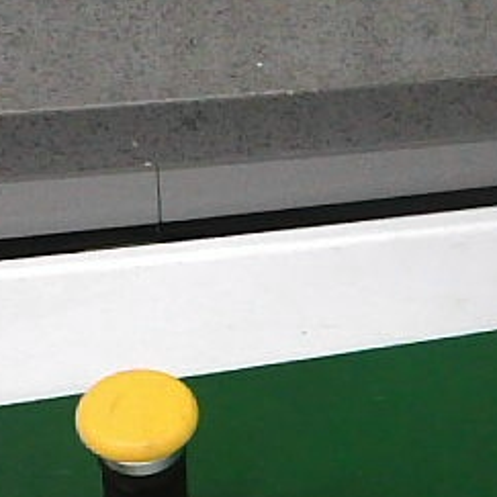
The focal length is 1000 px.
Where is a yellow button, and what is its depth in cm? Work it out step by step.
Position in the image: (138, 414)
Opposite edges: (76, 416), (197, 416)
Size in the image = 197 - 76 = 121 px
Real size ~ 3.6 cm
Distance from the camera = focal length * real size / size in the image = 1000 * 3.6 / 121 = 29.8 cm
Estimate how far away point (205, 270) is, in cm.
58.3
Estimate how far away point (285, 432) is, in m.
0.41
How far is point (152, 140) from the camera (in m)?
0.55
